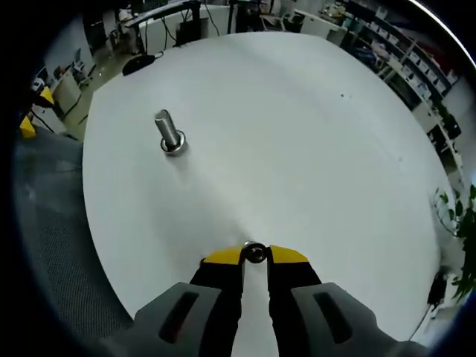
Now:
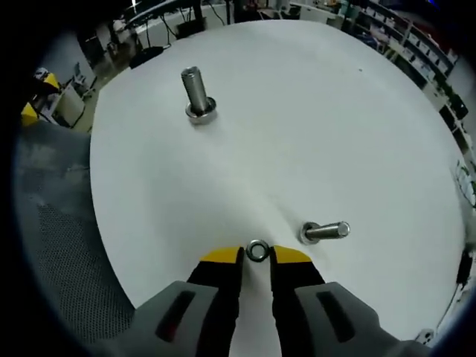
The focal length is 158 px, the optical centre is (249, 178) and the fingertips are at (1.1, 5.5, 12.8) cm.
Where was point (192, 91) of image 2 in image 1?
[164, 131]
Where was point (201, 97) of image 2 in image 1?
[172, 135]
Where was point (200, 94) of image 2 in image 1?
[171, 132]
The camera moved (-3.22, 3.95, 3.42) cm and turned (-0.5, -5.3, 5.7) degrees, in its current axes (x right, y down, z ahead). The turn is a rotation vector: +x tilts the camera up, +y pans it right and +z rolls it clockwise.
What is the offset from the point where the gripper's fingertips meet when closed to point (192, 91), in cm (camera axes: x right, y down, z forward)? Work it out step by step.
Match in image 1: (164, 131)
Lens distortion: too large to triangulate
Estimated depth: about 13.4 cm
Right of the camera: about -5.8 cm
Down from the camera: about -8.8 cm
Offset = (right, down, depth) - fingertips = (-5.8, -8.8, 13.4) - (1.1, 5.5, 12.8) = (-6.9, -14.3, 0.6) cm
Would the fingertips close on that exact spot? no
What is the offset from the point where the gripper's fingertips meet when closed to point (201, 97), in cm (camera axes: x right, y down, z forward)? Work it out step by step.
Match in image 1: (172, 135)
Lens distortion: too large to triangulate
Estimated depth: about 14.4 cm
Right of the camera: about -5.1 cm
Down from the camera: about -8.5 cm
Offset = (right, down, depth) - fingertips = (-5.1, -8.5, 14.4) - (1.1, 5.5, 12.8) = (-6.2, -14.0, 1.6) cm
Would the fingertips close on that exact spot? no
